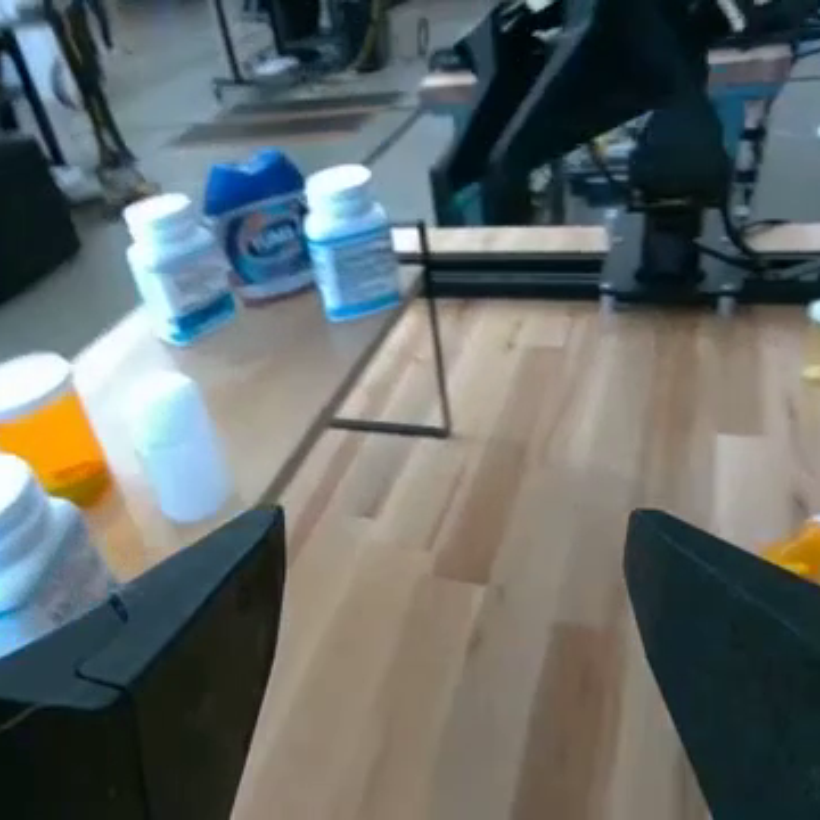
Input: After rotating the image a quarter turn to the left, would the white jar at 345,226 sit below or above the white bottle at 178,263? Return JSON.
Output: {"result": "above"}
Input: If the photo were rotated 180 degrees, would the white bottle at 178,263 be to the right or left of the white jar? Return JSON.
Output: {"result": "right"}
